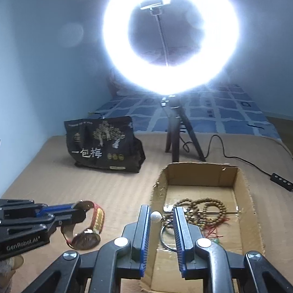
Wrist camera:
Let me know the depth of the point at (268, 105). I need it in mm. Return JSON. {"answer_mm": 1347}
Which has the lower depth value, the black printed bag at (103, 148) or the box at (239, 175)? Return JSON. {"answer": "box"}
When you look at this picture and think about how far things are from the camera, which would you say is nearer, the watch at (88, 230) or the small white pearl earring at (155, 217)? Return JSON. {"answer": "small white pearl earring"}
